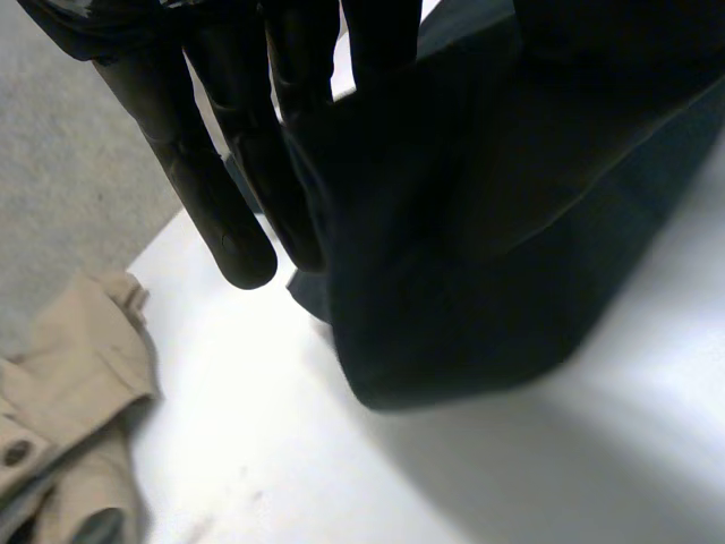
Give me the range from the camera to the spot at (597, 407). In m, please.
approximately 0.187 m
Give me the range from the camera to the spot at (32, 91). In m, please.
approximately 0.607 m
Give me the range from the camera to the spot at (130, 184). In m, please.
approximately 0.702 m
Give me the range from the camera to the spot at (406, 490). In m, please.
approximately 0.208 m
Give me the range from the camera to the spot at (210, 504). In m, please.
approximately 0.269 m
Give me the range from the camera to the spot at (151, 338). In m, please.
approximately 0.476 m
